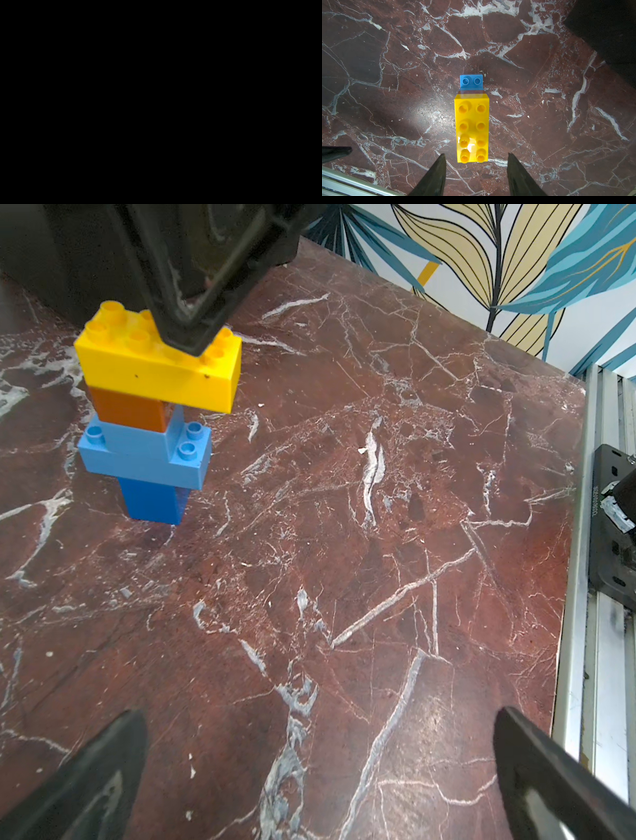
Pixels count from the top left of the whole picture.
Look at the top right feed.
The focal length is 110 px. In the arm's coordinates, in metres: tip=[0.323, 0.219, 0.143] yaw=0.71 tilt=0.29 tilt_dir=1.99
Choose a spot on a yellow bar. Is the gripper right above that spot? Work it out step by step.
Yellow bar: at (472, 129)
Spot straight below the gripper: (475, 149)
Gap right in the image ≈ -0.003 m
Gap up in the image ≈ 0.020 m
Image right, in the arm's axes = (cos(yaw), sin(yaw)) = (cos(0.71), sin(0.71)) = (0.758, 0.652)
Image up, in the arm's axes = (-sin(yaw), cos(yaw)) = (-0.652, 0.758)
Move = gap right × image right + gap up × image up = -0.003 × (0.758, 0.652) + 0.020 × (-0.652, 0.758) = (-0.015, 0.013) m
New position = tip + move = (0.323, 0.219) + (-0.015, 0.013) = (0.308, 0.232) m
Length of the move = √((-0.015)² + 0.013²) = 0.01985 m
Lined up (within 0.02 m)? 0.01985 < 0.02, so yes
